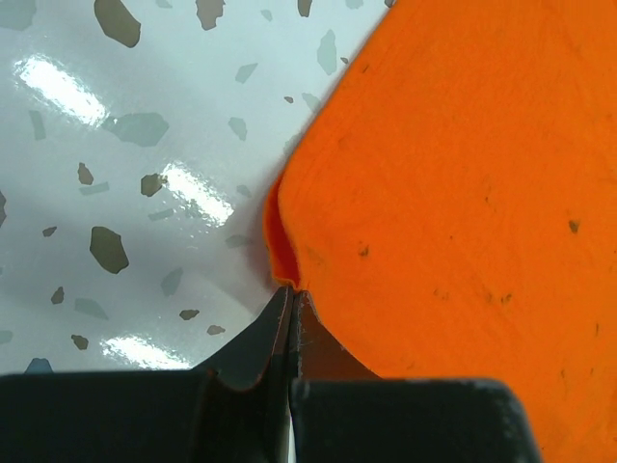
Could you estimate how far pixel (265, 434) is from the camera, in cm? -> 5.9cm
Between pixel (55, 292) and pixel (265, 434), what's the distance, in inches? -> 5.2in
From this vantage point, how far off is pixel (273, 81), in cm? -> 18.5cm
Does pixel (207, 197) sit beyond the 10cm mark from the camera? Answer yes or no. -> yes
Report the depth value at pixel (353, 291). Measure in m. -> 0.232m
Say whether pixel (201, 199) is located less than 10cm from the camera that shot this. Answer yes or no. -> no
